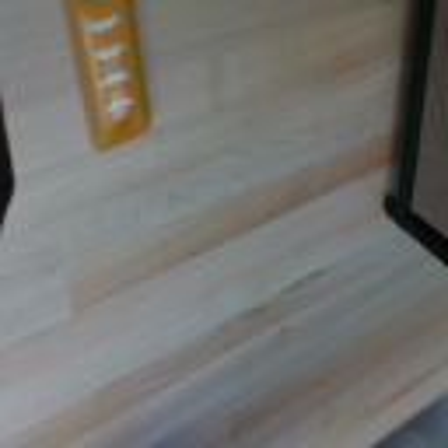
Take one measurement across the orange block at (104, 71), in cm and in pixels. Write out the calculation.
Physical size ≈ 4.6 cm
Edge pixels: (82, 76), (140, 65)
Size in the image = √((140 - 82)² + (76 - 65)²) = 59 px
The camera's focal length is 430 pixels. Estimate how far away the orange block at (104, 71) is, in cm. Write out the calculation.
Depth = focal length · physical size / size in the image = 430 · 4.6 / 59 = 33.5 cm
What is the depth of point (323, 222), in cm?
52.1
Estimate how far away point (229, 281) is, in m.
0.49
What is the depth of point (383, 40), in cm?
47.9
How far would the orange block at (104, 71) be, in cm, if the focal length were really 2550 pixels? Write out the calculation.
Depth = focal length · physical size / size in the image = 2550 · 4.6 / 59 = 198.8 cm
